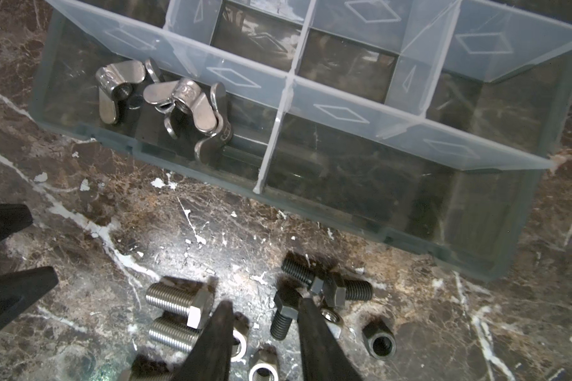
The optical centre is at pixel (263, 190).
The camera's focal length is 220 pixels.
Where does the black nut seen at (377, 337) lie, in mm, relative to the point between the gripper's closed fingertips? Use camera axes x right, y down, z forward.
88, 58, 74
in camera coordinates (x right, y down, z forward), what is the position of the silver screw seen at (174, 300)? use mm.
-70, 79, 164
